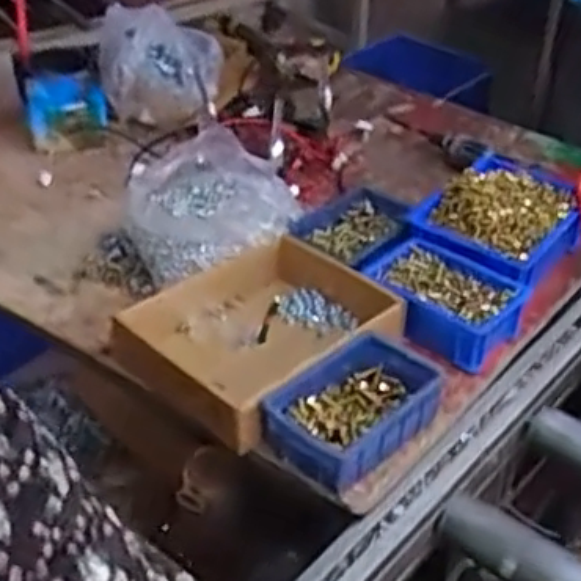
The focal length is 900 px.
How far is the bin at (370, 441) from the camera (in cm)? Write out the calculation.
Endpoints: (286, 461), (422, 358)
Actual size ≈ 14.9 cm
Apparent size = sqrt((422 - 286)^2 + (461 - 358)^2) = 171 px
Depth = focal length * actual size / apparent size = 900 * 14.9 / 171 = 78.4 cm
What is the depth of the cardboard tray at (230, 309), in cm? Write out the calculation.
Endpoints: (110, 354), (403, 302)
Actual size ≈ 28.5 cm
Apparent size = sqrt((403 - 110)^2 + (354 - 302)^2) = 298 px
Depth = focal length * actual size / apparent size = 900 * 28.5 / 298 = 86.1 cm
